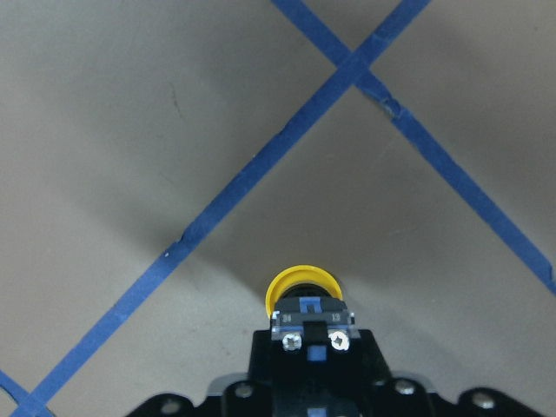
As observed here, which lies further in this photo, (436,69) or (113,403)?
(113,403)

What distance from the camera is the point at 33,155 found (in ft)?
0.640

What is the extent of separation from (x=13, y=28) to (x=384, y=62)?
0.175 m

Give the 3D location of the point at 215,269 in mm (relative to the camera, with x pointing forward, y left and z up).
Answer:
(206, 33, -30)

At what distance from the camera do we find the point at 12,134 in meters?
0.193

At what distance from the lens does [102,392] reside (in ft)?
0.700

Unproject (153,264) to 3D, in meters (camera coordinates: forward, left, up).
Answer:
(0.204, 0.064, -0.028)

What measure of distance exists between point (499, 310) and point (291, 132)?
144mm

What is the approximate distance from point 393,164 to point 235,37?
0.319 feet

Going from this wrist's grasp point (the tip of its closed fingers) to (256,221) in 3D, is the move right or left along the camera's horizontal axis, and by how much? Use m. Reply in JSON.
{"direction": "left", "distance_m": 0.024}

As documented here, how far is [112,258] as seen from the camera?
20.3cm

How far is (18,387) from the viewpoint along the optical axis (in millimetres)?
212

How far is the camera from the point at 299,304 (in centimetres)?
16.1

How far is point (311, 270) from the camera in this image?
8.02 inches

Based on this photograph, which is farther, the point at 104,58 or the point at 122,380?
the point at 122,380

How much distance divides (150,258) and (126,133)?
0.063 meters

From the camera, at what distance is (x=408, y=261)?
20.8cm

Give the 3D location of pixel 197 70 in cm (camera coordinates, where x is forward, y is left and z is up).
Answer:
(19.2, 3.9, 6.6)

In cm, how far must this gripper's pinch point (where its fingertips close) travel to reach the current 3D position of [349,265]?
6.0

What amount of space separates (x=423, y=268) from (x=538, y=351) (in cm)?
8.0

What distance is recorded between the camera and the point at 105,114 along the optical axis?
19.3 centimetres

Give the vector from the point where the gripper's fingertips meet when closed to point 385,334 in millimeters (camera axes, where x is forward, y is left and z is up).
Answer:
(53, -43, -9)

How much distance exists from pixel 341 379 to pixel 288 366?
0.018 metres

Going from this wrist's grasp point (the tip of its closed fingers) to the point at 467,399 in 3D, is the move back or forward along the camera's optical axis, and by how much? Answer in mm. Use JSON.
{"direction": "back", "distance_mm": 55}
